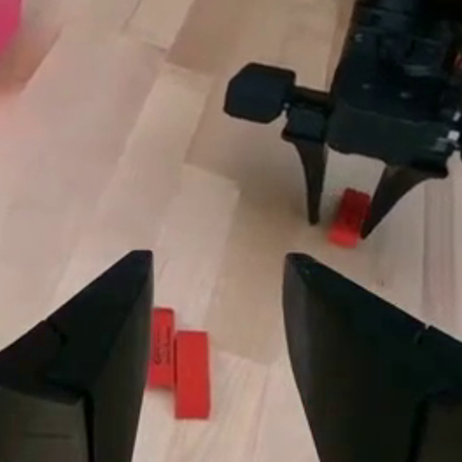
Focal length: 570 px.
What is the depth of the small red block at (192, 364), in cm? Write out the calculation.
Physical span ≈ 5.0 cm
Edge pixels: (192, 331), (192, 419)
Span in the image = 419 - 331 = 88 px
Distance = focal length * physical span / span in the image = 570 * 5.0 / 88 = 32.4 cm
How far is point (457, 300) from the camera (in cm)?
39.5
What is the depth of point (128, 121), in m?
0.449
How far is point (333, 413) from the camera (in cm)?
8.1
